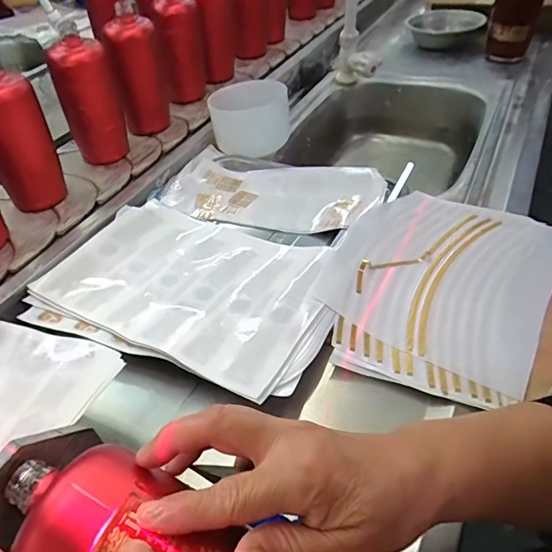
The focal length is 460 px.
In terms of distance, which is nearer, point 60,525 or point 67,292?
point 60,525

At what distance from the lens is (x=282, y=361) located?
0.408 metres

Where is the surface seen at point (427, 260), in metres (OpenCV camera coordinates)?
(0.166, -0.017, 0.522)

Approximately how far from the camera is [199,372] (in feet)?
1.325

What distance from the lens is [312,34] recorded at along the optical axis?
1.236 m

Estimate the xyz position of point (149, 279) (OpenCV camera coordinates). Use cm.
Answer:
(-14.6, 0.4, 52.3)

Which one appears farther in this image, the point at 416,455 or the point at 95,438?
the point at 95,438

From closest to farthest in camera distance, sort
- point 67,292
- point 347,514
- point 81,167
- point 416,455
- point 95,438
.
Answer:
point 347,514 → point 416,455 → point 95,438 → point 67,292 → point 81,167

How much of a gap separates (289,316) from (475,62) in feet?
3.002

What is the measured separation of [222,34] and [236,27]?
115 mm

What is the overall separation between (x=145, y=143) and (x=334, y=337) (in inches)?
20.04

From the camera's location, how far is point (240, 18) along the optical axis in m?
1.047

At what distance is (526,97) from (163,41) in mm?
655

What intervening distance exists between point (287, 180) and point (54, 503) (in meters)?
0.520

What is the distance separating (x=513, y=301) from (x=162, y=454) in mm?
384

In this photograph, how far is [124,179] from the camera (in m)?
0.668

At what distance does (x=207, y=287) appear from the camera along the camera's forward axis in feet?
1.664

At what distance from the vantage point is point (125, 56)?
71.5cm

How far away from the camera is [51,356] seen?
37.5 cm

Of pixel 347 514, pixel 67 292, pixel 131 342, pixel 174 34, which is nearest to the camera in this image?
pixel 347 514

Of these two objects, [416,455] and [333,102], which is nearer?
[416,455]

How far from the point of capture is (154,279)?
1.716ft

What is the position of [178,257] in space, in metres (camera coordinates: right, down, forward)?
(-0.117, -0.022, 0.550)
